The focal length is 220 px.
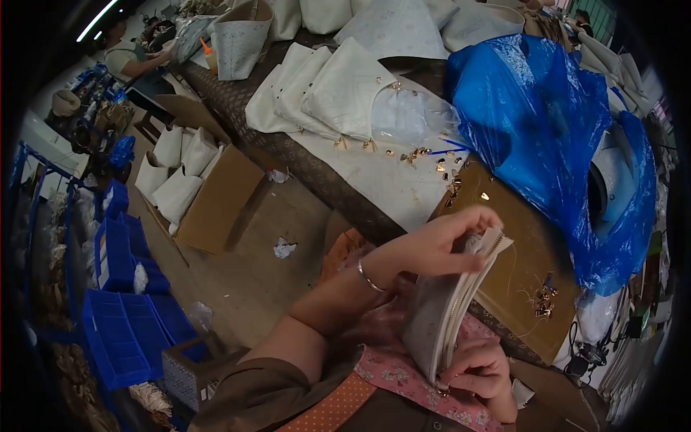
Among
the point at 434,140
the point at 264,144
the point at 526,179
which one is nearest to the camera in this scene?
the point at 526,179

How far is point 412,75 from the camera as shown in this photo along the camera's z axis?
507 millimetres

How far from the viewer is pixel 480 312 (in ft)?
1.15

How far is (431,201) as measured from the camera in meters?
0.40

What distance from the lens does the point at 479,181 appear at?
1.288ft

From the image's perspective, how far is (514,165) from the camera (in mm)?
340

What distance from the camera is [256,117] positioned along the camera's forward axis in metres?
0.45

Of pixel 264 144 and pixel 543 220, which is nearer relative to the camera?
pixel 543 220

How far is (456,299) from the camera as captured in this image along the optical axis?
236mm

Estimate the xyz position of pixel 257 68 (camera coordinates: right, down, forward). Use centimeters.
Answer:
(-31.8, -52.9, 59.1)

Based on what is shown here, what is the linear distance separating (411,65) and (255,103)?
1.482ft

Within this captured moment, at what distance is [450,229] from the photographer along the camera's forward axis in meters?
0.22

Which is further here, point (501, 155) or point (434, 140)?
point (434, 140)

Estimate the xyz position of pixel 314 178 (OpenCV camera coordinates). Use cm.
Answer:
(-7.2, -8.9, 47.1)

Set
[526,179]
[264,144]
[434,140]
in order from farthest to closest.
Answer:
[264,144]
[434,140]
[526,179]

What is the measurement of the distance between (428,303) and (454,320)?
4.9cm

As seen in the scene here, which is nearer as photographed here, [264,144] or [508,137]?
[508,137]

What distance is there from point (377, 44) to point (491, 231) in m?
0.47

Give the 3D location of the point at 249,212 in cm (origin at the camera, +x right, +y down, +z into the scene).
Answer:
(-60.9, -4.8, 127.4)

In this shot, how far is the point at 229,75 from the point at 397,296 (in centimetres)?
81.6

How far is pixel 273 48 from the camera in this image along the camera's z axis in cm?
62.2

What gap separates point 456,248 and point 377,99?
37.3cm

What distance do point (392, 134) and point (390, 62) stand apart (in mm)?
297
